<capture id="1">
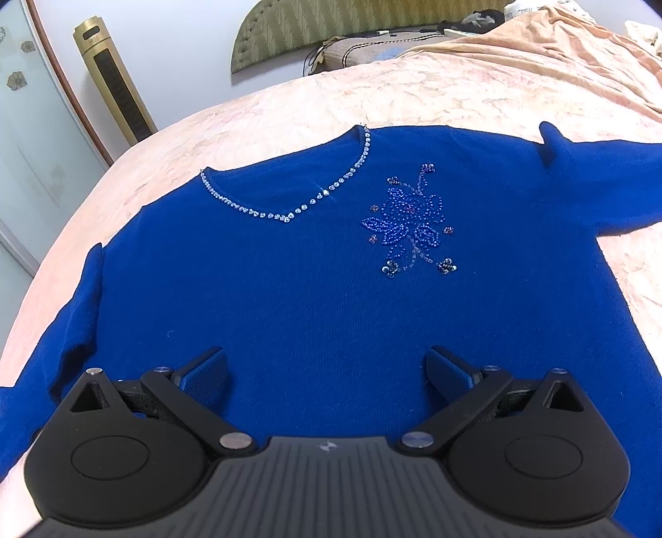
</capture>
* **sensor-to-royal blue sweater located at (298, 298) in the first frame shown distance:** 7 in
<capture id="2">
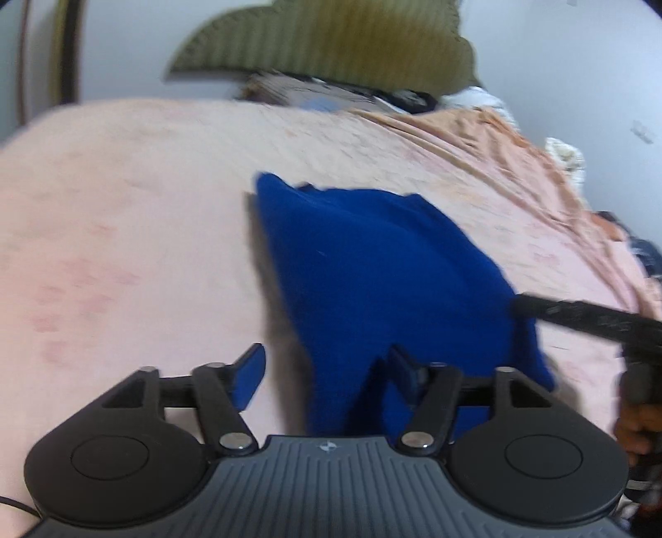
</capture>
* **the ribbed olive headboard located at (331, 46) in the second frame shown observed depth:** 47 in
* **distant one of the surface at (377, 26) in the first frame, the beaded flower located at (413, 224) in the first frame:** the surface at (377, 26) in the first frame
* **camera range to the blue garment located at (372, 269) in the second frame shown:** 8 in
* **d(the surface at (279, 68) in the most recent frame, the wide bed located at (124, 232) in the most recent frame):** 52 in
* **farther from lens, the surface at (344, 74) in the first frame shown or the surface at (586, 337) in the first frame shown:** the surface at (344, 74) in the first frame shown
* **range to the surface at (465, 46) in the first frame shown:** 17 in
